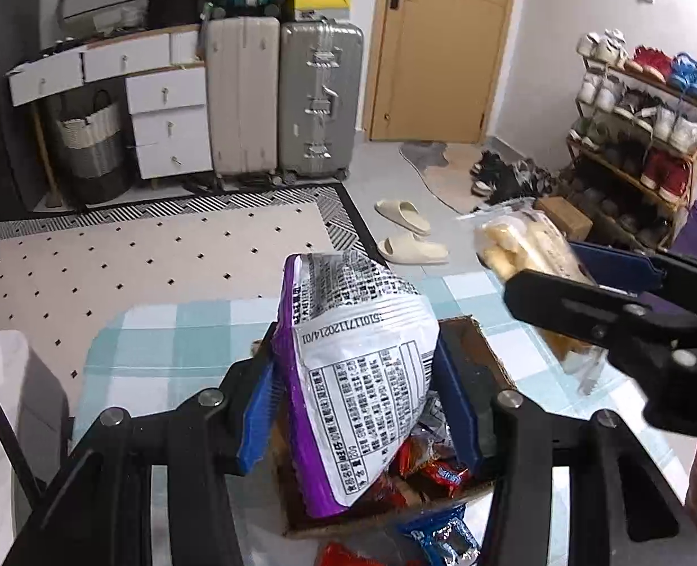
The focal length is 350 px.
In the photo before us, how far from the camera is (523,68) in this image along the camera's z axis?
6.945 feet

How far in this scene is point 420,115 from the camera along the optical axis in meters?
2.301

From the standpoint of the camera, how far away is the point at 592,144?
145.6cm

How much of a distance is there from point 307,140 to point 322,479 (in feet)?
5.334

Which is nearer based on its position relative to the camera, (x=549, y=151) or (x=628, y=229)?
(x=628, y=229)

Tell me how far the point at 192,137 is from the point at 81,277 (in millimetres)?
809

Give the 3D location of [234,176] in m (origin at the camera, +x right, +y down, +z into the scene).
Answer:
(-0.595, -0.540, 1.668)

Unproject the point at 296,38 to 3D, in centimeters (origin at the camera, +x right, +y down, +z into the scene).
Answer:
(-23.3, -102.8, 119.8)

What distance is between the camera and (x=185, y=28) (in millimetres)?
1058

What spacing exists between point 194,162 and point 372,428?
168.9 cm

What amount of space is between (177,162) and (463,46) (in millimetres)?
2096

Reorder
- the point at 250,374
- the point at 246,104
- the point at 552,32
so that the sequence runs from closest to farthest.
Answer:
the point at 250,374 < the point at 246,104 < the point at 552,32

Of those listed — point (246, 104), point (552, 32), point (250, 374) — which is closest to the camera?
point (250, 374)

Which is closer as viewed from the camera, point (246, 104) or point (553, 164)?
point (246, 104)

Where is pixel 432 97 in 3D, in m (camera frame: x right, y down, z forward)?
(0.615, -1.350, 2.225)

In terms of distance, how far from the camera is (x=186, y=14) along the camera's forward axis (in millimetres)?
1041

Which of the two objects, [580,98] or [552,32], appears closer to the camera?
[580,98]

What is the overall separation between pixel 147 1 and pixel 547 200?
2455 millimetres

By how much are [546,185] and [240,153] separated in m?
1.833

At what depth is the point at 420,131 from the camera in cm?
240.2

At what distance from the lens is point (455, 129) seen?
2490mm

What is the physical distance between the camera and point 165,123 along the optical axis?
51.04 inches

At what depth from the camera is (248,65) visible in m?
1.218
